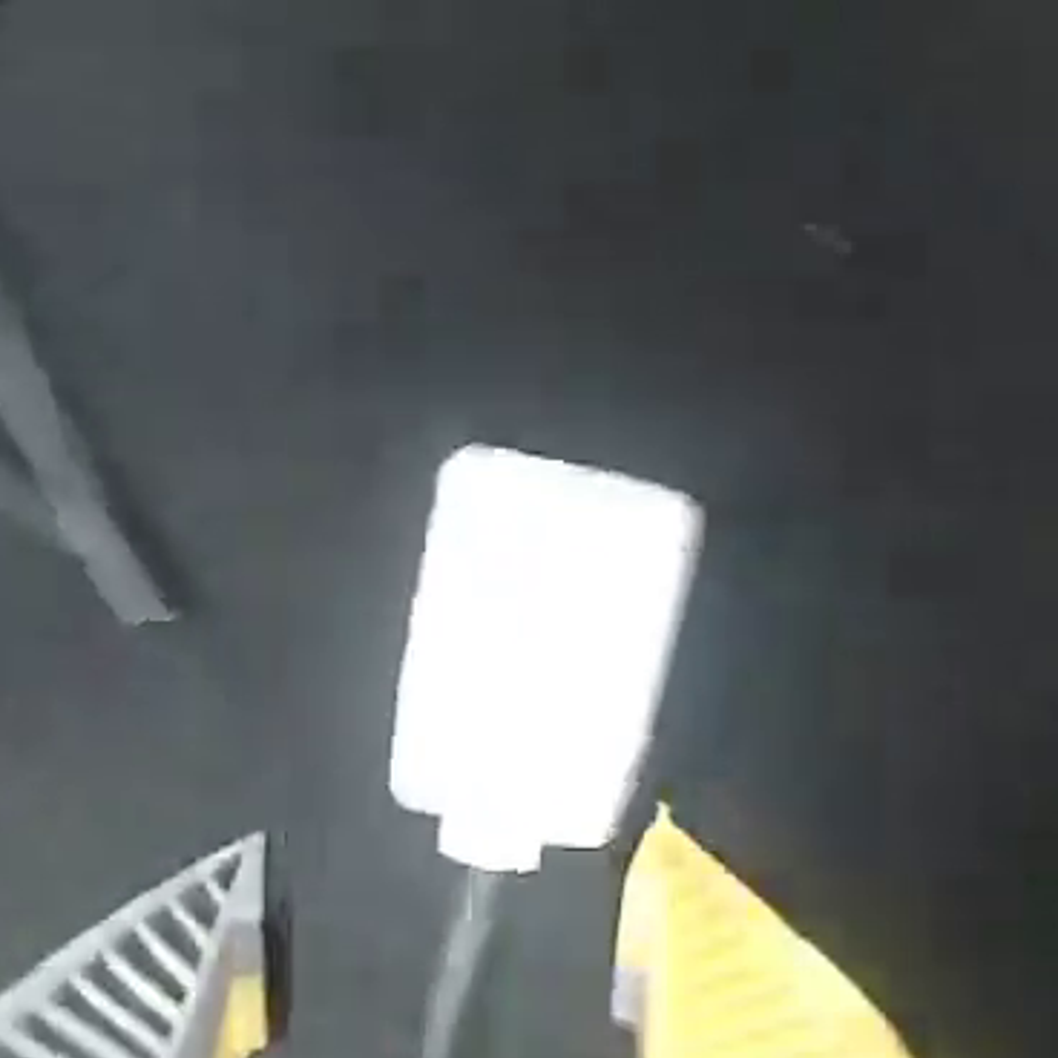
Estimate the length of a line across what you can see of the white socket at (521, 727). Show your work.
Actual span: about 5.1 cm
Edge pixels: (491, 868), (578, 466)
Span in pixels = sqrt((578 - 491)^2 + (868 - 466)^2) = 411 px
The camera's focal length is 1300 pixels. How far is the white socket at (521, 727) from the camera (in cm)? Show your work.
Depth = focal length * actual span / span in pixels = 1300 * 5.1 / 411 = 16.1 cm
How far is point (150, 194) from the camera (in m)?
0.191
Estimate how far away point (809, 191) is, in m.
0.178
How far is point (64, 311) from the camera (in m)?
0.196
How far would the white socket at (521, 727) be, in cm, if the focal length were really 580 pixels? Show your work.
Depth = focal length * actual span / span in pixels = 580 * 5.1 / 411 = 7.2 cm
